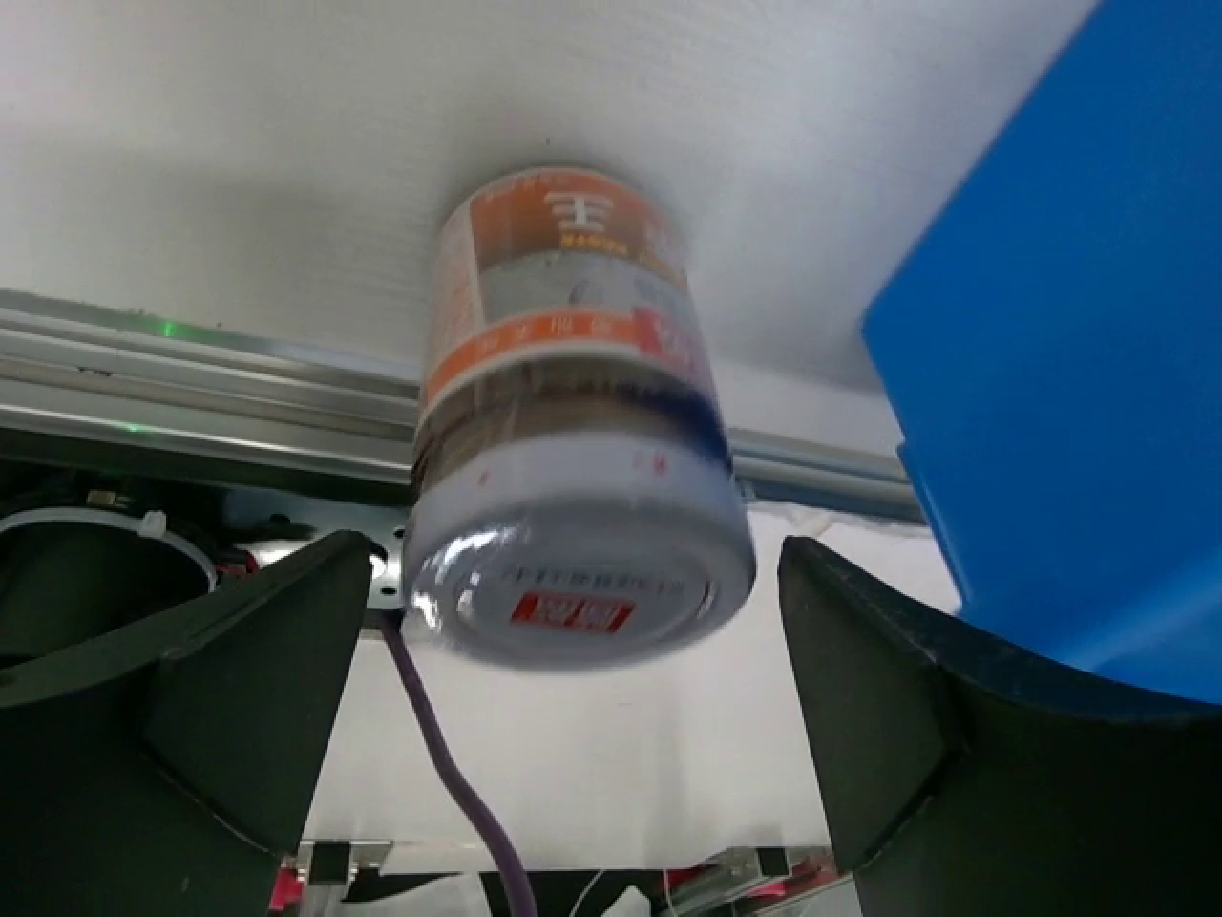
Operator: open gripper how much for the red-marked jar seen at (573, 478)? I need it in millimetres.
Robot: 54 millimetres, roughly.
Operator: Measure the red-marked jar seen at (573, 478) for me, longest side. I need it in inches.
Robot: Around 4.1 inches, longest side.
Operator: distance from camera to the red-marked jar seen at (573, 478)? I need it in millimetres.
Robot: Maybe 110 millimetres.
